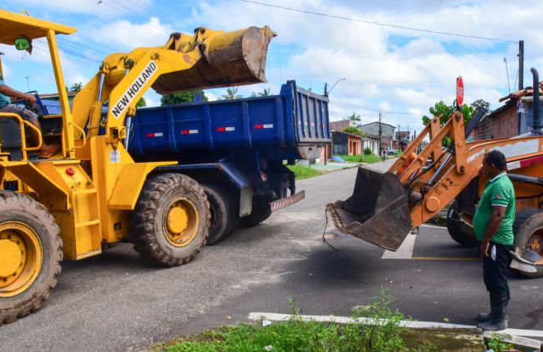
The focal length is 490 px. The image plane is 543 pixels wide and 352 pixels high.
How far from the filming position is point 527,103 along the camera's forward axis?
1482 cm

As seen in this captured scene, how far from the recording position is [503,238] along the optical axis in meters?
4.37

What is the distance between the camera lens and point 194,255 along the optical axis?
277 inches

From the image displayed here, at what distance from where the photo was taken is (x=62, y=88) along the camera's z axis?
19.2ft

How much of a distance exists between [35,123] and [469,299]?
5233mm

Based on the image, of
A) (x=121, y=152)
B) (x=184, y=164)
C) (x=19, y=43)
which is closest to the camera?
(x=19, y=43)

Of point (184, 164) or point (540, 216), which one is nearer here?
point (540, 216)

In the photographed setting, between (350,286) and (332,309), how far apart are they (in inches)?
33.7

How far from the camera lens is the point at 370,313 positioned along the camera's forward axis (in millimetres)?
4810

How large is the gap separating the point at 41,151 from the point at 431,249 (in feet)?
19.1

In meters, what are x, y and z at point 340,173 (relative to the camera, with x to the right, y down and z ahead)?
(4.25, -0.18, 30.15)

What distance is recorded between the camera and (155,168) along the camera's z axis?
24.7 feet

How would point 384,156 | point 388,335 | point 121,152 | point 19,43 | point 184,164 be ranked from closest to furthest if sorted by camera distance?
point 388,335, point 19,43, point 121,152, point 184,164, point 384,156

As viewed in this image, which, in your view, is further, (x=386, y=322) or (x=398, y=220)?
(x=398, y=220)

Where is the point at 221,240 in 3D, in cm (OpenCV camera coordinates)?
(-89, 114, 859)

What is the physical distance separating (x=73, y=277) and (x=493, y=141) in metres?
5.84

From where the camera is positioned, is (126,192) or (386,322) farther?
(126,192)

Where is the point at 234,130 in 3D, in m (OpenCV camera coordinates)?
(-0.65, -0.78, 8.42)

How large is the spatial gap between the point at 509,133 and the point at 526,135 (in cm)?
1544

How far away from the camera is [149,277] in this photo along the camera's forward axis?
247 inches

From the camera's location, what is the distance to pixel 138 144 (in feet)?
30.1

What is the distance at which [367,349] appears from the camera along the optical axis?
11.1 feet

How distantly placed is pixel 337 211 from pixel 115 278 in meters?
3.16
